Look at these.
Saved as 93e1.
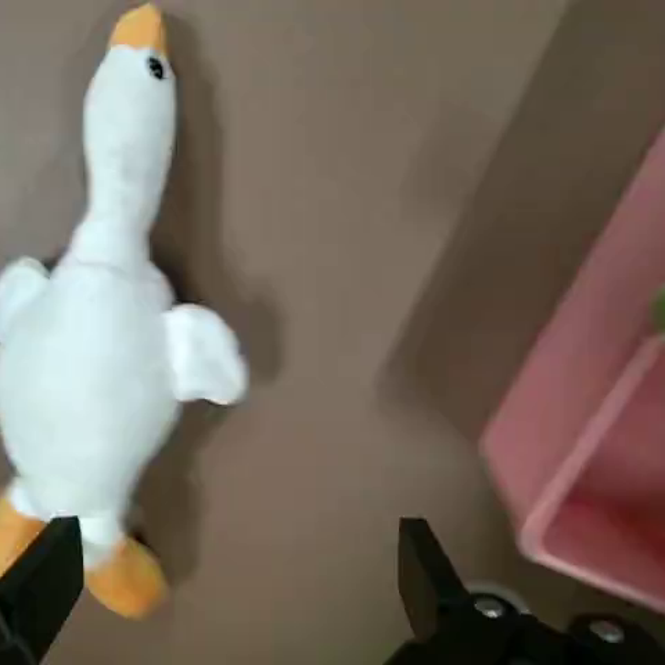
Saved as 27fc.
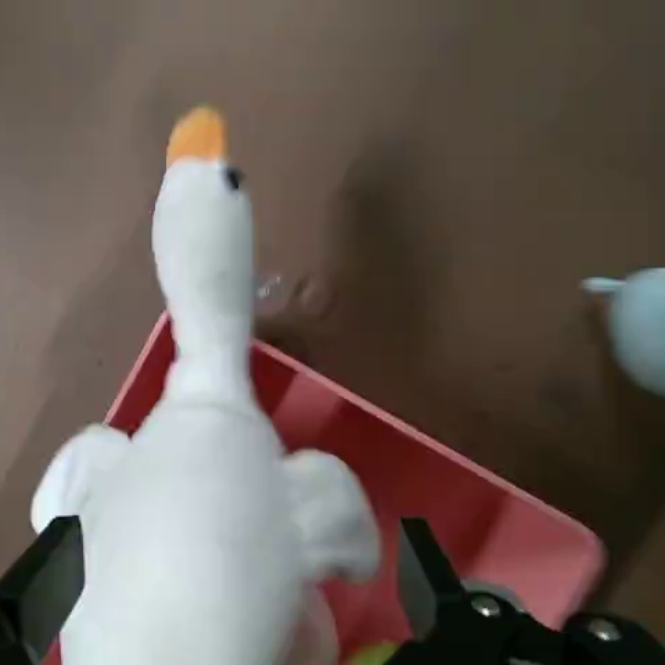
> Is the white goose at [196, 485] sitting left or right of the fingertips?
left
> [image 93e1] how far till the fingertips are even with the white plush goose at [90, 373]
around 0.118 m
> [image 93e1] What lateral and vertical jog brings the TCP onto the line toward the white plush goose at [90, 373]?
0.084 m to the left; 0.022 m up
